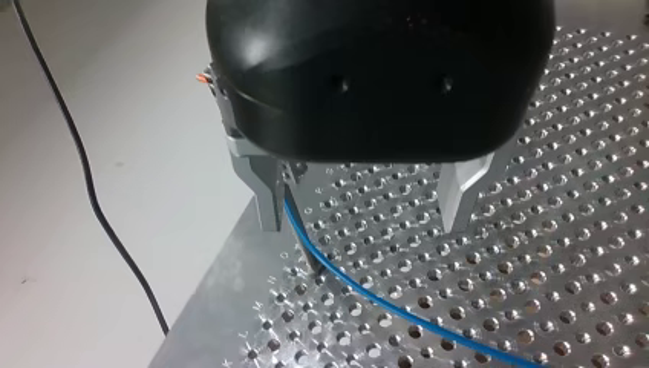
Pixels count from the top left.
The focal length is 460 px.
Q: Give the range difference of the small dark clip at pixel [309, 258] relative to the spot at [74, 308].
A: Approx. -80.9 cm
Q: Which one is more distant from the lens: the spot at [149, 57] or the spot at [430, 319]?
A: The spot at [149, 57]
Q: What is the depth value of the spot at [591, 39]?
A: Approx. 40.7 cm
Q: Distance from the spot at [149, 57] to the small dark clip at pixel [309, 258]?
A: Approx. 164.2 cm
